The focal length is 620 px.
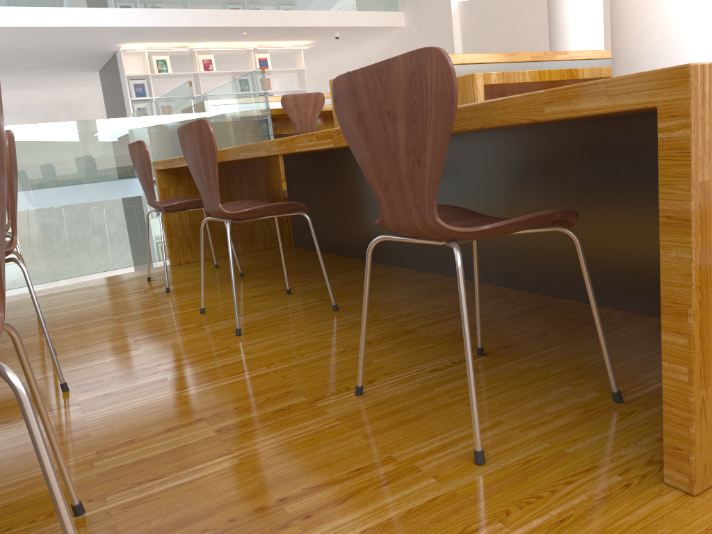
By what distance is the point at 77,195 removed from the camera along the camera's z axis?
10.9 feet

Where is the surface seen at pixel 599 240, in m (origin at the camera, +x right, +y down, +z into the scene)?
(0.72, -0.08, 1.83)

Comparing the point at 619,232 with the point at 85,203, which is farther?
the point at 85,203

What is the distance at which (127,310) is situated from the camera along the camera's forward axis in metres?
2.55

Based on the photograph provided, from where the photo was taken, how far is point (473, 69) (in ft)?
10.2

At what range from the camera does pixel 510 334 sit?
5.59 ft

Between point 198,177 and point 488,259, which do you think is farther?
point 488,259

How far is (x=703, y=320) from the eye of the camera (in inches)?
33.7

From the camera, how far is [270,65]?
9.88 meters

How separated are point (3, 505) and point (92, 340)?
1101 mm

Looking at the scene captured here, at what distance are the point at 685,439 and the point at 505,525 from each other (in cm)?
29

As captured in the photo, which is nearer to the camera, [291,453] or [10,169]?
[291,453]

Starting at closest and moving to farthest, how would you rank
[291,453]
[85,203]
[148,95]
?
[291,453] < [85,203] < [148,95]

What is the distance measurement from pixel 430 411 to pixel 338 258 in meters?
2.01

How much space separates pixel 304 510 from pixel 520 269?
1.39 m

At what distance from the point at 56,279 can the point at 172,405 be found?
86.3 inches

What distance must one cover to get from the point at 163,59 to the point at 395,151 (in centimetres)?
892

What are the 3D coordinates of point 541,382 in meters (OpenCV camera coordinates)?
(0.41, 0.25, 1.36)

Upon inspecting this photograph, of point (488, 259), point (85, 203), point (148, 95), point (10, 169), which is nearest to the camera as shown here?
point (10, 169)

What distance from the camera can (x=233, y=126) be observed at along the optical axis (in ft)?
12.4

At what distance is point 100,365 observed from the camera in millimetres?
1841

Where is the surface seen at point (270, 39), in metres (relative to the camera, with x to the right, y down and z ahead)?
(-1.30, -3.47, 9.40)

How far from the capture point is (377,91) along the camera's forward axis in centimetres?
110
